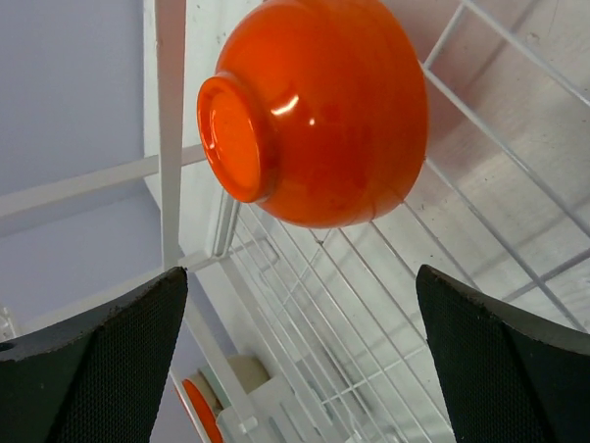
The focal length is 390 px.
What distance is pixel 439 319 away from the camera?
0.127 metres

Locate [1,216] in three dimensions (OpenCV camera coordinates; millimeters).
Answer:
(-150, -3, 199)

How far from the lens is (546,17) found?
13.8cm

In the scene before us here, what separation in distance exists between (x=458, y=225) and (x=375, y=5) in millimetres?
118

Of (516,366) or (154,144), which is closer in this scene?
(516,366)

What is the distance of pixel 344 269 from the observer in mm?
309

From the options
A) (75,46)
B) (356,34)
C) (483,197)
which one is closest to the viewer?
(356,34)

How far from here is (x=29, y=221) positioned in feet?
2.110

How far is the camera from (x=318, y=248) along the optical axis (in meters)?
0.331

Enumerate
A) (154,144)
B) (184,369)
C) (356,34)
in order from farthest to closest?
(184,369), (154,144), (356,34)

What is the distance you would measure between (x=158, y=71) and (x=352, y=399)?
0.340 metres

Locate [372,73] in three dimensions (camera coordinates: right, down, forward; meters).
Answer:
(0.027, -0.052, 0.135)

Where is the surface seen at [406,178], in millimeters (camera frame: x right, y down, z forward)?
(45, -17, 156)

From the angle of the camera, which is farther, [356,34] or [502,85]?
[502,85]

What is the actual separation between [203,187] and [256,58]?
1.258 ft

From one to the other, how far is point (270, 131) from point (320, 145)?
19 millimetres

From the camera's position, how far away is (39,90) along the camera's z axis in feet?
1.485

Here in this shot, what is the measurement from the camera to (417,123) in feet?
0.472

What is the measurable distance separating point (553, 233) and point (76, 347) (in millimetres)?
180

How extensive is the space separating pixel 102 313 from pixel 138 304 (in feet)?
0.035

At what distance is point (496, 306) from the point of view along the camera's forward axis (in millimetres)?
101

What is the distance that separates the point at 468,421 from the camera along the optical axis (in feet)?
0.343
